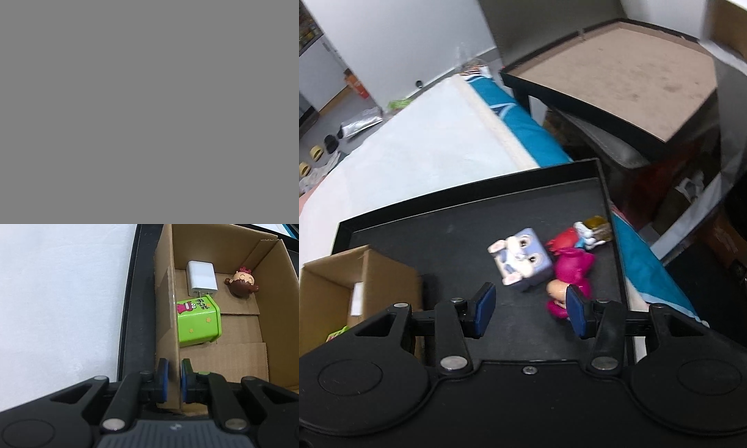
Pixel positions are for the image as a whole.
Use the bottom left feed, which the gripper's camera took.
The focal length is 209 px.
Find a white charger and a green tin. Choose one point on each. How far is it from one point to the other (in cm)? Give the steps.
White charger: at (202, 277), depth ≈ 27.3 cm
Green tin: at (198, 320), depth ≈ 21.7 cm
Difference in the image plane ≈ 5.6 cm
Depth difference = 27.3 - 21.7 = 5.6 cm
Total distance = sqrt(difference in the image plane^2 + depth difference^2) = sqrt(5.6^2 + 5.6^2) = 7.9 cm
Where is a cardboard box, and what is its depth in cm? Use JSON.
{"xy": [284, 306], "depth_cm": 24.2}
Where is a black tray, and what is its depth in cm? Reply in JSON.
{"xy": [132, 295], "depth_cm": 27.4}
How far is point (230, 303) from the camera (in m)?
0.290
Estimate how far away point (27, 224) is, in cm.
28.5
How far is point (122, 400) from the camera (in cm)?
7.2
